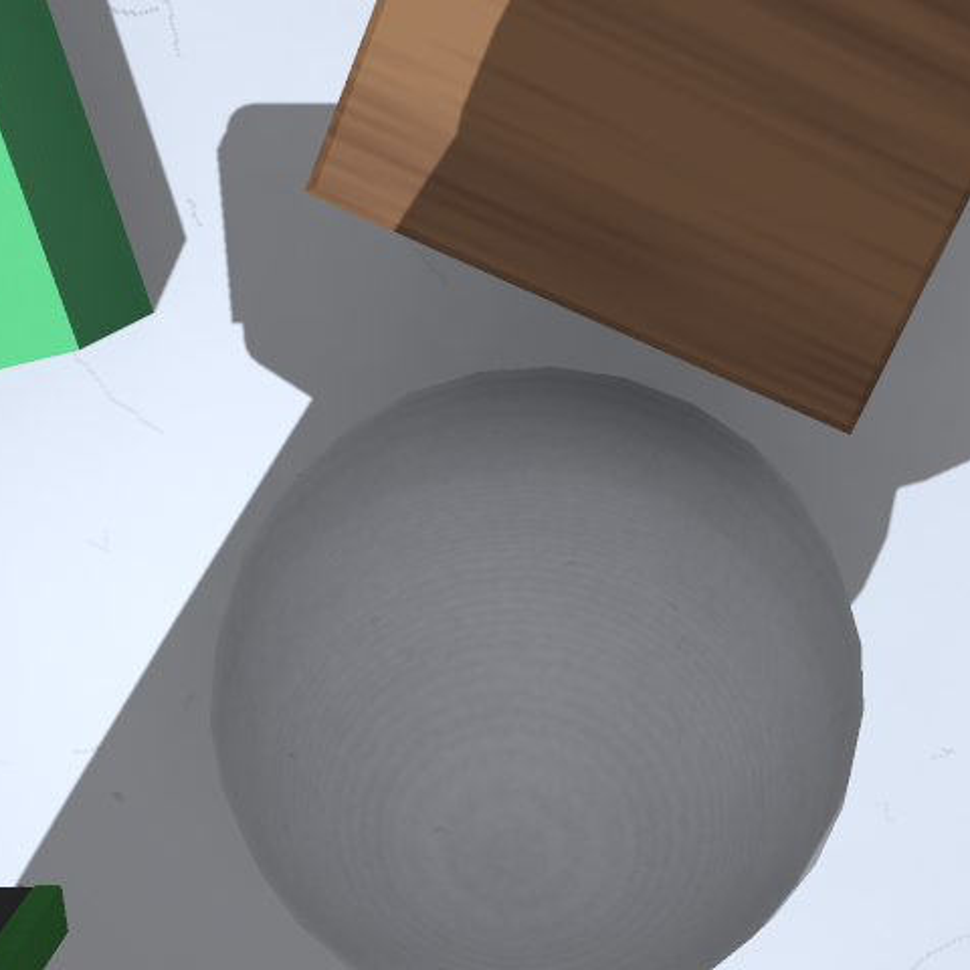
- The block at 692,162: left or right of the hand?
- right
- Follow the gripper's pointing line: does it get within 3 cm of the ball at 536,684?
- yes
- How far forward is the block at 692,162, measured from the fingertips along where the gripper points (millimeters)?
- 17 mm forward.
